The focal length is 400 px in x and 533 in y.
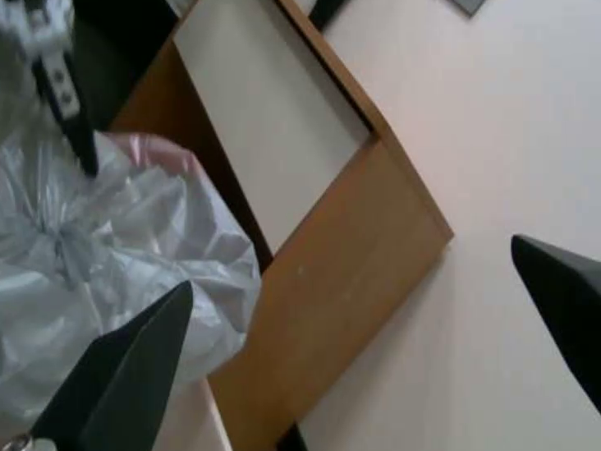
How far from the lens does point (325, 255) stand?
476 mm

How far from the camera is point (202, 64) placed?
1.918 ft

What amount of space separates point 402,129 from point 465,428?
40.8 cm

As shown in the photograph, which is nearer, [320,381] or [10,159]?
[10,159]

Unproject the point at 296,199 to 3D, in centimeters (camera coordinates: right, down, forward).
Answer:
(-0.4, -2.2, 44.8)

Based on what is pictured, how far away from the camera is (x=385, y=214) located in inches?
19.48

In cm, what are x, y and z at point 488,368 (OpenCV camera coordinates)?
(28.9, 16.5, 60.0)

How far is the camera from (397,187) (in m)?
0.473

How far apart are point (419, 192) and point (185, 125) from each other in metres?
0.464

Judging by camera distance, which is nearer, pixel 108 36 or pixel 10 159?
pixel 10 159

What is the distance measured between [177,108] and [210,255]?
516 mm

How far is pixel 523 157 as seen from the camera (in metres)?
0.630

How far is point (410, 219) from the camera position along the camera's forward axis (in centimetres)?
53.8

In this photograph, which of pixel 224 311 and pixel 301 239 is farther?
pixel 301 239

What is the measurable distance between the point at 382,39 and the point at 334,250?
1.596ft

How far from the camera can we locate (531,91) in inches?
25.33

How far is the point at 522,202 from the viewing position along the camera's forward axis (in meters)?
0.617

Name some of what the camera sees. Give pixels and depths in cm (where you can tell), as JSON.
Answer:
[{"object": "bag", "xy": [55, 273]}, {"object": "worktop", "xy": [335, 273], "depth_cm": 51.1}]
